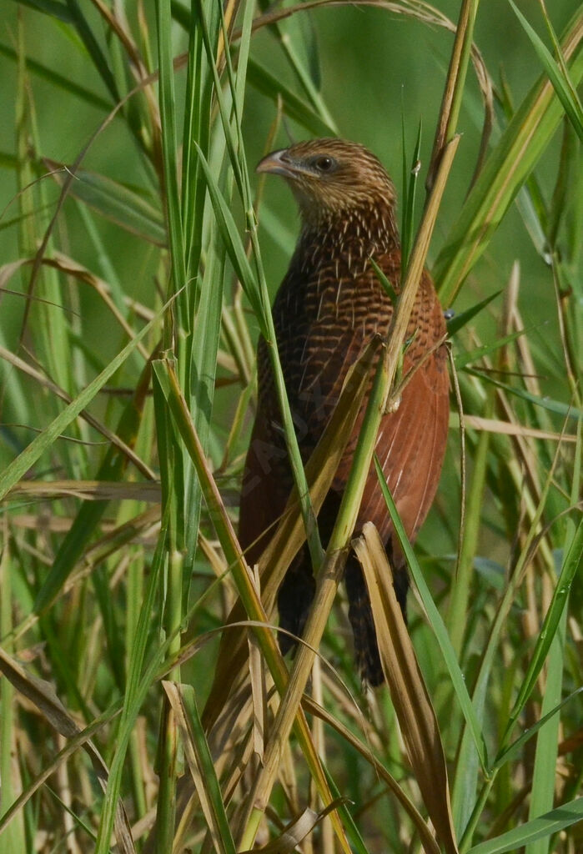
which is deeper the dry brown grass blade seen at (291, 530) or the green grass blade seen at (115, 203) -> the green grass blade
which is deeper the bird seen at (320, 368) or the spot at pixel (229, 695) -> the bird seen at (320, 368)
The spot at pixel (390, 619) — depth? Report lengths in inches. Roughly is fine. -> ~24 inches
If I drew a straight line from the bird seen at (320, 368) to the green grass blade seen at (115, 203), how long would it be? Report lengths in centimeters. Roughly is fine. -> ~12 centimeters
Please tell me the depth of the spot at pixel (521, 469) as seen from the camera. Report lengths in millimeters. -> ~784 millimeters
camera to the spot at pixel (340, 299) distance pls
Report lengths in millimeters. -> ~789 millimeters
